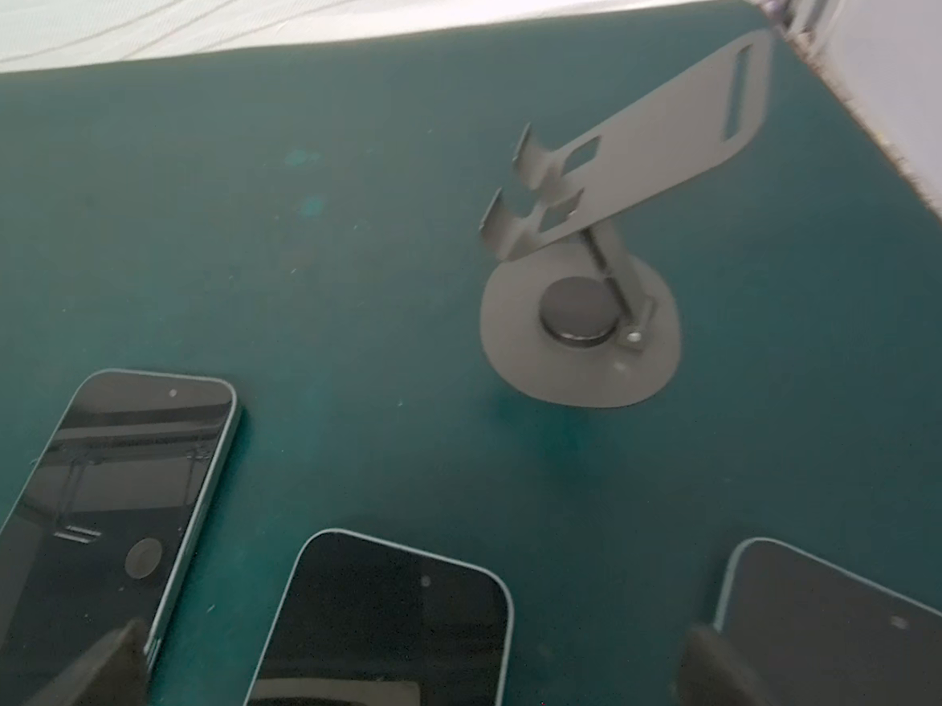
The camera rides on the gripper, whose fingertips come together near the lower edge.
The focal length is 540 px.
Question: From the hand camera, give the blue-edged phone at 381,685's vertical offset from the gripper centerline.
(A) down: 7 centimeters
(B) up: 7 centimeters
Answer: (A)

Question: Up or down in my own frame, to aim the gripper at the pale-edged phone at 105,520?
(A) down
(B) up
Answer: (A)

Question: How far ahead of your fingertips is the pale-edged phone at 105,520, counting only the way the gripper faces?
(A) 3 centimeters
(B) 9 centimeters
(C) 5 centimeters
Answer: (B)

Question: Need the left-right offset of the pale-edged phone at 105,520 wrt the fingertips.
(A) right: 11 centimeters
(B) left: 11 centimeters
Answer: (B)

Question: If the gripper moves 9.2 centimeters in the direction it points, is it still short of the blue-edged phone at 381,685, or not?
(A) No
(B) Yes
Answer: (A)

